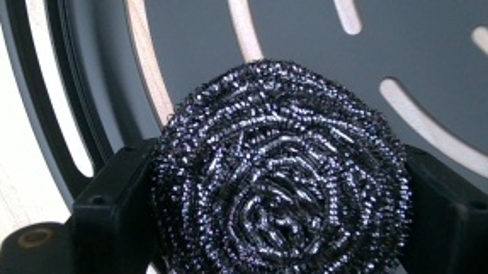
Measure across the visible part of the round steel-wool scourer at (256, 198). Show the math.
True size ≈ 5.4 cm
Edges: (153, 198), (408, 198)
Size in the image = 408 − 153 = 255 px
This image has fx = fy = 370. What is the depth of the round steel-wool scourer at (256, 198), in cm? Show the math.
Depth = focal length × true size / size in the image = 370 × 5.4 / 255 = 7.8 cm
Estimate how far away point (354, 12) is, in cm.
14.1
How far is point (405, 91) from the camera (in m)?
0.140
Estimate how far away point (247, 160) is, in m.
0.074
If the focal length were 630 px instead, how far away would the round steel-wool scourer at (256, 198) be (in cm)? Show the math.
Depth = focal length × true size / size in the image = 630 × 5.4 / 255 = 13.3 cm
